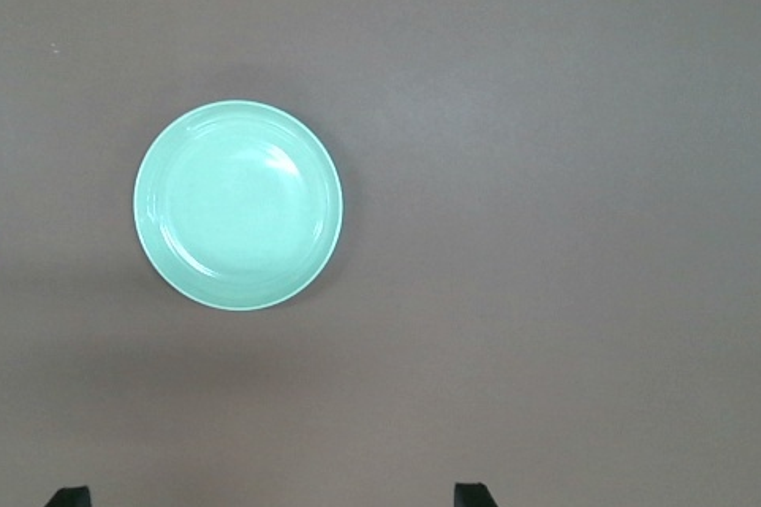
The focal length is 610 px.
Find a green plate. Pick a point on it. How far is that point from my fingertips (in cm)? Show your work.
Where the fingertips would meet: at (273, 495), depth ≈ 16.4 cm
Green plate: at (238, 189), depth ≈ 60.1 cm
Forward = object depth − fingertip depth = 60.1 − 16.4 = 43.7 cm
Right of the fingertips ≈ -6.3 cm
Down from the fingertips ≈ -14.1 cm
Straight-line distance = √(forward² + right² + down²) = √(43.7² + (-6.3)² + (-14.1)²) = 46.3 cm
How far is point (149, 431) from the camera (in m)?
0.642
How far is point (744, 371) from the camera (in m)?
0.620
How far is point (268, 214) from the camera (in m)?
0.604
